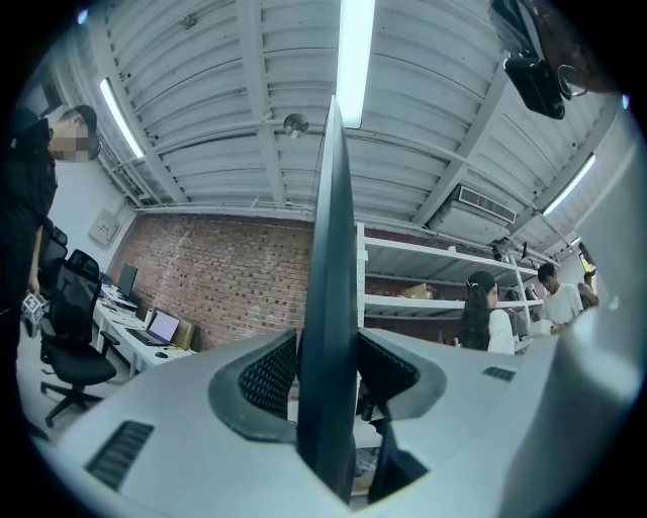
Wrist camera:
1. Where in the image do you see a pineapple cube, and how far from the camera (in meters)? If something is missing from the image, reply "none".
none
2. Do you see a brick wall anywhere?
Yes
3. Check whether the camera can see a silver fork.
No
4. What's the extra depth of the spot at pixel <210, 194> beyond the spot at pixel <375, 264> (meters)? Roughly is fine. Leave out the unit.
0.8
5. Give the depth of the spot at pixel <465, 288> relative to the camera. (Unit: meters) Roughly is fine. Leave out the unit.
1.6
